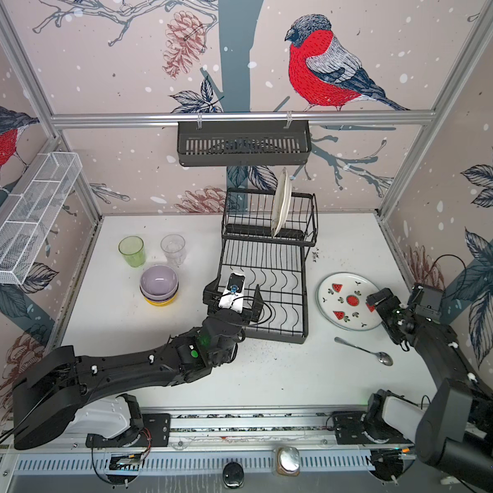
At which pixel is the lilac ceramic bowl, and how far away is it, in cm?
(160, 283), 95.9 cm
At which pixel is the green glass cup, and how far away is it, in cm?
(131, 247), 102.7 cm
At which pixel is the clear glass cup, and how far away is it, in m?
(173, 245), 1.086 m
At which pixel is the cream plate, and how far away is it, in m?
(281, 207), 0.767 m
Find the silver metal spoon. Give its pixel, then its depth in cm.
(385, 358), 86.7 cm
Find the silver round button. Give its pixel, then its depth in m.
(286, 457), 0.622 m
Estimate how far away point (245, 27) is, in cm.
79.4
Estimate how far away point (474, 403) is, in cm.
43.8
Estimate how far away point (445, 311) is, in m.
0.926
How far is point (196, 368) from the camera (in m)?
0.570
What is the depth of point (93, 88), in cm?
90.2
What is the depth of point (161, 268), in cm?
93.1
